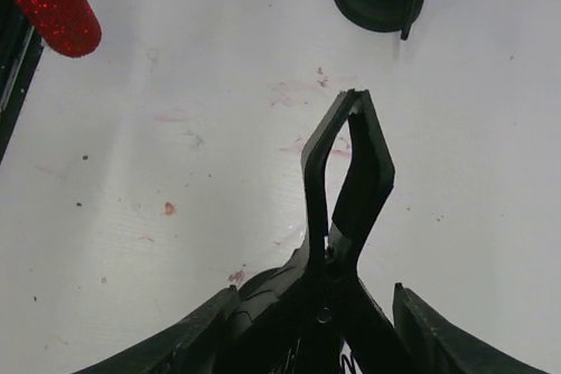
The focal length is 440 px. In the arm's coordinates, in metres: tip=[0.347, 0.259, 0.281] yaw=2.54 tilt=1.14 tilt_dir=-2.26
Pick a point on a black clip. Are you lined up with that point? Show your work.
Black clip: pixel (315, 306)
Going straight down, the gripper lands at: (316, 300)
Offset right in the image ≈ -0.005 m
Offset up in the image ≈ -0.007 m
Image right, in the arm's axes = (cos(yaw), sin(yaw)) = (cos(2.54), sin(2.54)) = (-0.824, 0.566)
Image up, in the arm's axes = (-sin(yaw), cos(yaw)) = (-0.566, -0.824)
Move = offset right × image right + offset up × image up = -0.005 × (-0.824, 0.566) + (-0.007) × (-0.566, -0.824) = (0.008, 0.003) m
New position = tip + move = (0.347, 0.259) + (0.008, 0.003) = (0.355, 0.262) m
Length of the move = √(0.008² + 0.003²) = 0.009 m
Lined up (within 0.02 m)? 0.009 < 0.02, so yes
